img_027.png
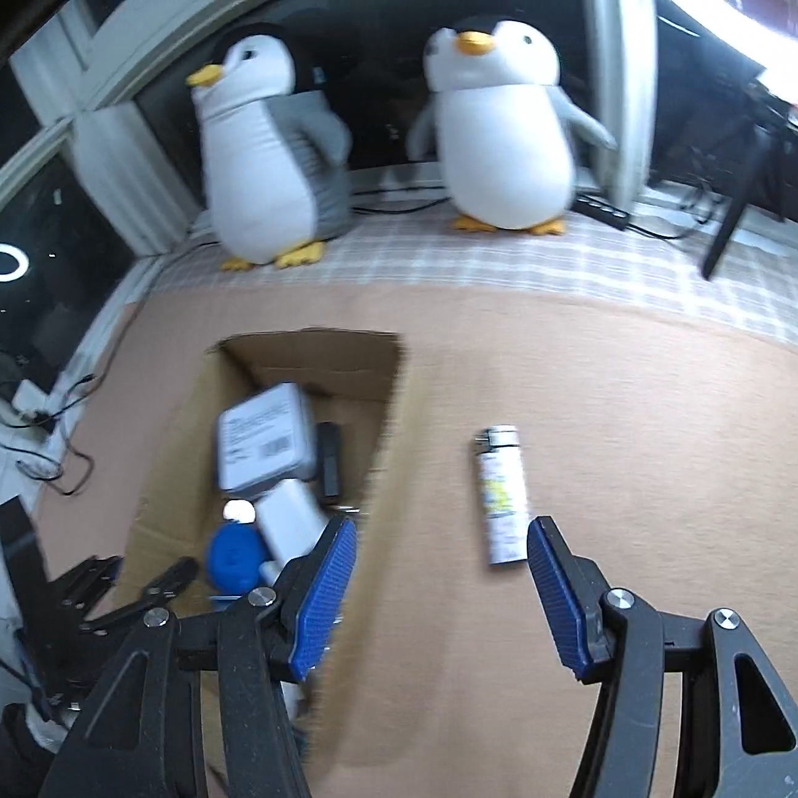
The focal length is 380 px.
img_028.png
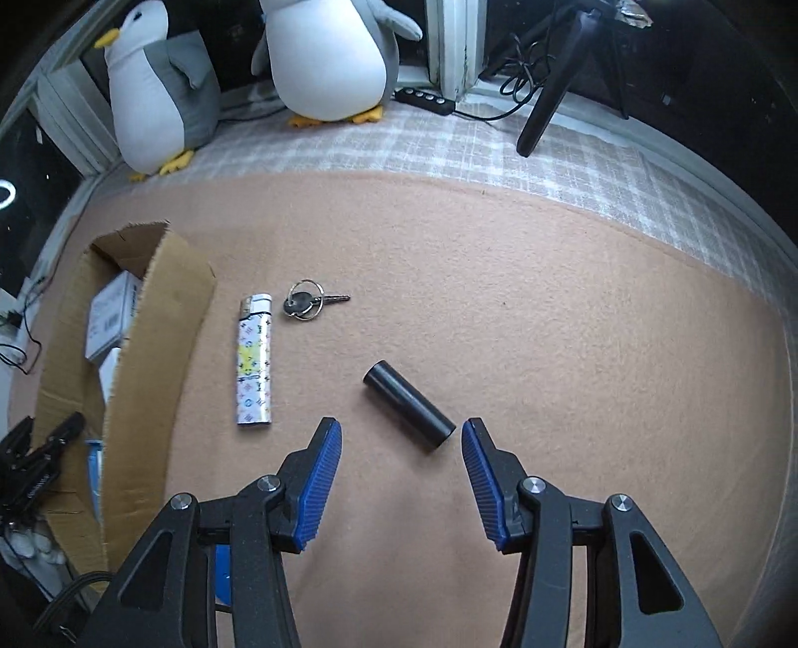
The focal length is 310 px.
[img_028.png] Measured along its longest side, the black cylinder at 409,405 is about 5.1 cm.
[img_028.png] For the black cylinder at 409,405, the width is 1.5 cm.
